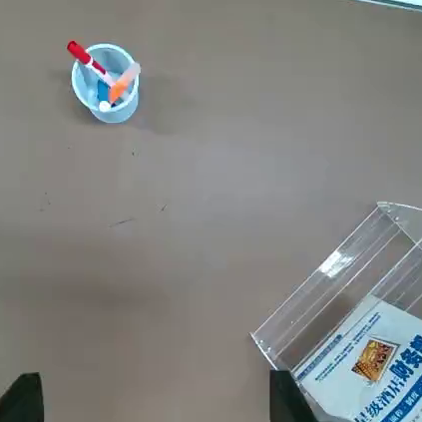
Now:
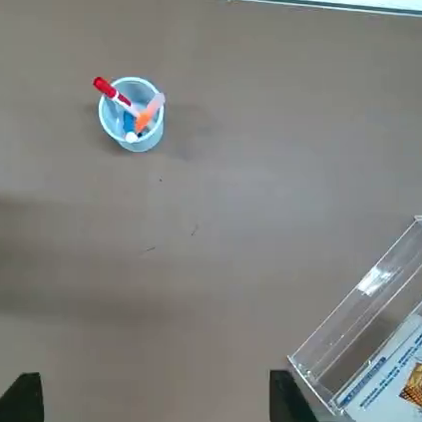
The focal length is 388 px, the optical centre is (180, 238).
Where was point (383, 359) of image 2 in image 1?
[339, 336]
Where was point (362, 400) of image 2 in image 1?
[318, 374]
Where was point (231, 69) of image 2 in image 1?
[210, 44]
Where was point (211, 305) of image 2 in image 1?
[178, 281]
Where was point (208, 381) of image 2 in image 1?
[172, 355]
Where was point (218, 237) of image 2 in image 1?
[189, 214]
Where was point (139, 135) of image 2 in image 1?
[112, 105]
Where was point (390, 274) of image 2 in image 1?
[351, 258]
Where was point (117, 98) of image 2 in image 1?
[91, 65]
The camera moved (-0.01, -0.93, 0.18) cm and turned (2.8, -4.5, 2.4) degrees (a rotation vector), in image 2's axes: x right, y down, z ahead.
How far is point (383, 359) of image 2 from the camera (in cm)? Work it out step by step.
In image 1: (339, 336)
Lens distortion: small
Corrected for the turn = (339, 336) rotated by (-2.8, 4.5, -2.4) degrees = (383, 353)
Shift in y = 353 − 359 = -6 px, too small to triangulate
Depth by eye ≈ 54.1 cm
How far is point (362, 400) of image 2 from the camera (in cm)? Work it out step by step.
In image 1: (318, 374)
Lens distortion: small
Corrected for the turn = (318, 374) rotated by (-2.8, 4.5, -2.4) degrees = (363, 394)
Shift in y = 394 − 400 = -6 px, too small to triangulate
Depth by eye ≈ 52.4 cm
